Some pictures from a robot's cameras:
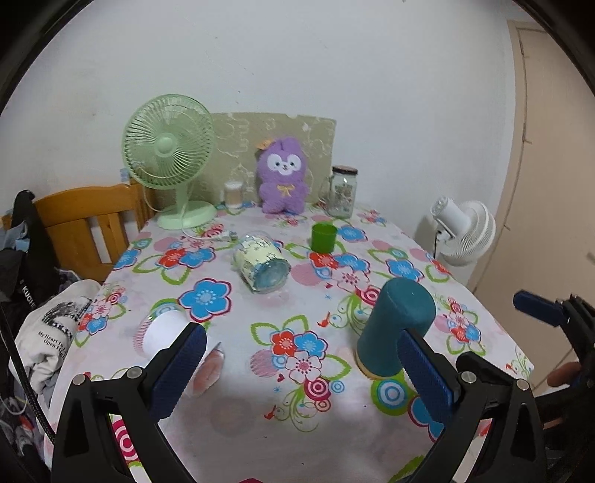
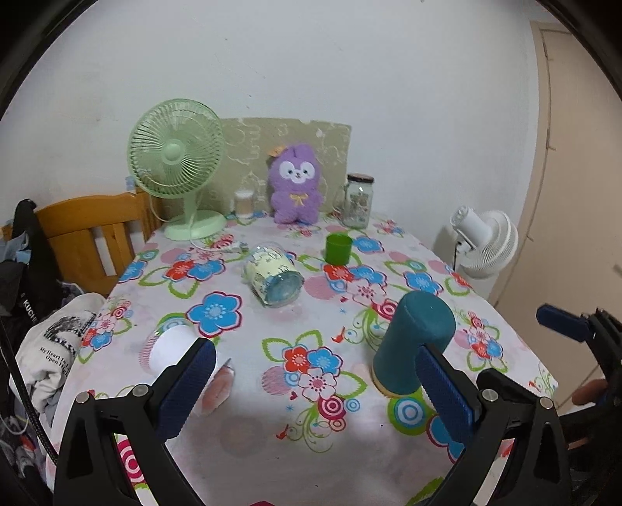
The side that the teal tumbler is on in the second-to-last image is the right.
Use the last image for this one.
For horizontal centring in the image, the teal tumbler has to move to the left.
